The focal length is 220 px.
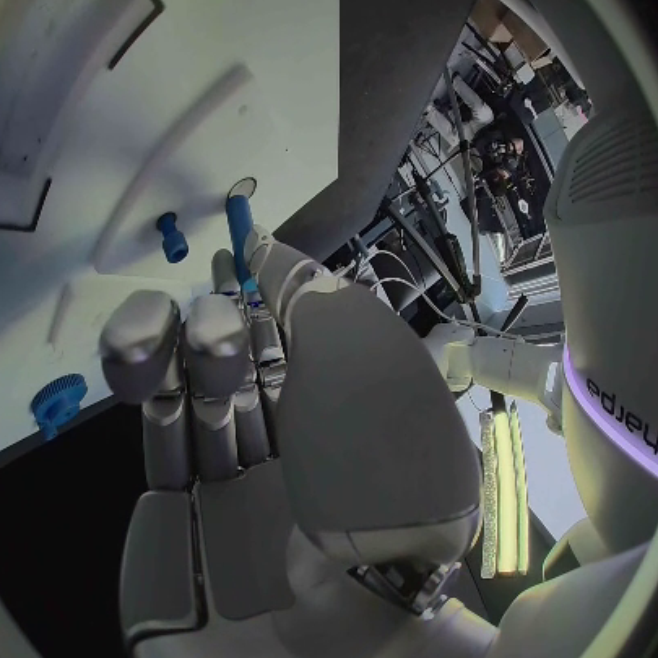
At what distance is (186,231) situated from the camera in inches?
4.42

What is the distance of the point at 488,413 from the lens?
55.0cm

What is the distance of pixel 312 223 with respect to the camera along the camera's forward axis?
0.30m

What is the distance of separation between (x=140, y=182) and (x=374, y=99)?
174 millimetres

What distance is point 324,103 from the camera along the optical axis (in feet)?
0.36

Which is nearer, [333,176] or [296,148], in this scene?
[296,148]

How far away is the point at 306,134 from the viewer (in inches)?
4.94

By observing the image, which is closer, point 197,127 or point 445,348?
point 197,127

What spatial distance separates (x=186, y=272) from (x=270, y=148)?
4.05 inches

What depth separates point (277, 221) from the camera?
0.21 metres

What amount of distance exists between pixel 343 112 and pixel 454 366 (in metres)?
0.44

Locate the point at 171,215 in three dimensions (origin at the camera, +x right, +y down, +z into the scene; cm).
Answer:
(-8.3, -4.9, 9.1)

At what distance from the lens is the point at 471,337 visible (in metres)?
0.42

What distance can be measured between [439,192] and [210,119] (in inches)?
60.75

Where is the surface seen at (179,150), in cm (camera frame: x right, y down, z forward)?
(-6.3, -6.3, 6.9)

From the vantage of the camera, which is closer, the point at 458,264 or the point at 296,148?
the point at 296,148

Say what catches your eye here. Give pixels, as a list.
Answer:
- blue pin (241, 238)

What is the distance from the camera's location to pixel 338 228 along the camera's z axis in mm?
424
